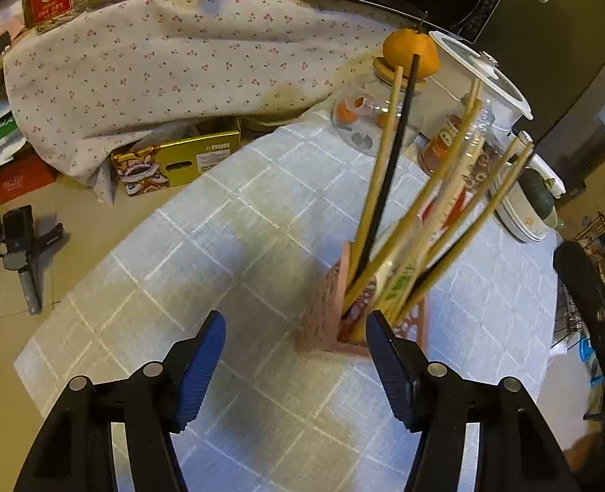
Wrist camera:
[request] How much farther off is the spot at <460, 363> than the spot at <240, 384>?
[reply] 5.6 centimetres
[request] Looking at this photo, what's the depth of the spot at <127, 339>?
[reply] 21.0 centimetres
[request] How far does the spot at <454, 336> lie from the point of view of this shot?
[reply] 29.1 centimetres
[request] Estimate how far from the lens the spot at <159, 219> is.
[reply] 26.9 centimetres
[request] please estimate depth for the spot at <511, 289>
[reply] 35.1 centimetres
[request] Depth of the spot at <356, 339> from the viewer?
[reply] 18.8 centimetres
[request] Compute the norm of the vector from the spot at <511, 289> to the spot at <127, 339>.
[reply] 53.1 centimetres
